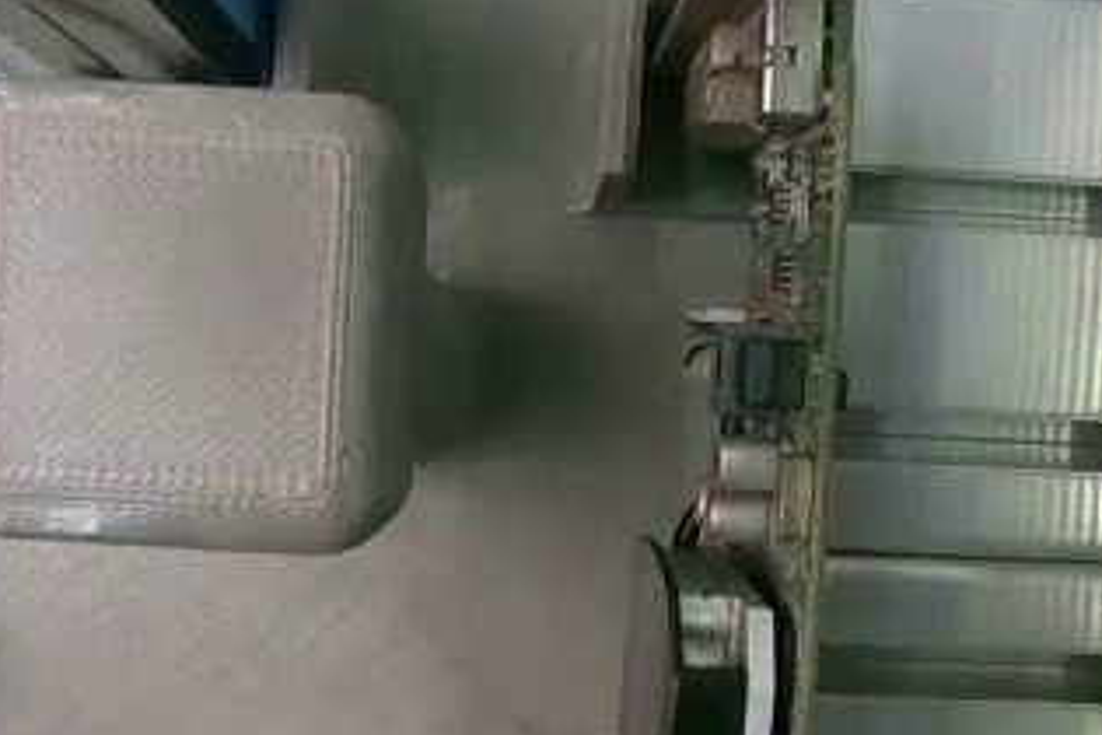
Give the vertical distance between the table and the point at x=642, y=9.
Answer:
0.042 metres
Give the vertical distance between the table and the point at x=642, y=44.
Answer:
0.041 metres
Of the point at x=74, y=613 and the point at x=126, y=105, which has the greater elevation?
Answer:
the point at x=126, y=105
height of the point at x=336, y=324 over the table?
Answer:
0.141 metres
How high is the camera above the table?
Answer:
0.226 metres
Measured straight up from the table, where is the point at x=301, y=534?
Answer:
0.140 metres
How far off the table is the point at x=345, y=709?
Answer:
0.000 metres
